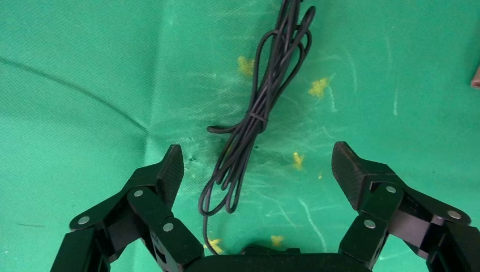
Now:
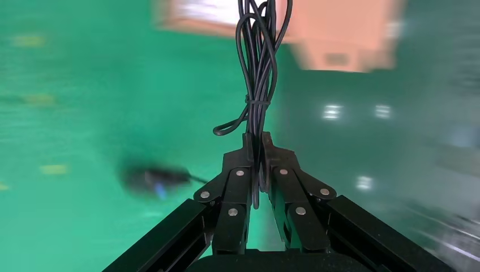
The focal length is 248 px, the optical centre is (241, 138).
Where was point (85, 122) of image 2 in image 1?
[302, 194]
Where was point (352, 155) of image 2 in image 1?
out of view
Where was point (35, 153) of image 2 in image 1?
[241, 221]
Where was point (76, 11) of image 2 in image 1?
[350, 56]
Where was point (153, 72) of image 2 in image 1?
[399, 142]
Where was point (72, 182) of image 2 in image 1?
hidden
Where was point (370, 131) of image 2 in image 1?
out of view
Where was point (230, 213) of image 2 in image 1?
on the gripper
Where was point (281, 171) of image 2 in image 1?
on the gripper
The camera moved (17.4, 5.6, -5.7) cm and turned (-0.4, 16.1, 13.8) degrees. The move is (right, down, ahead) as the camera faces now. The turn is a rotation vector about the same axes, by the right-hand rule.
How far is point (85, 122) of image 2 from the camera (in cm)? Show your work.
Match in image 1: (302, 194)
Lens distortion: small
Corrected for the turn = (302, 194) rotated by (0.4, -16.1, -13.8) degrees = (243, 183)
Shift in x = 243 - 85 = 158 px
Pixels from centre = 243 - 241 = 2 px
Depth = (focal length * move right - pixels from centre * move ahead) / shift = (248 * 17.4 - 2 * (-5.7)) / 158 = (4315.2 - (-11.4)) / 158 = 4326.6 / 158 = 27.4 cm
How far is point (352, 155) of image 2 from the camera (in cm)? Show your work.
Match in image 1: out of view, so can't triangulate
Depth by eye: about 54.8 cm
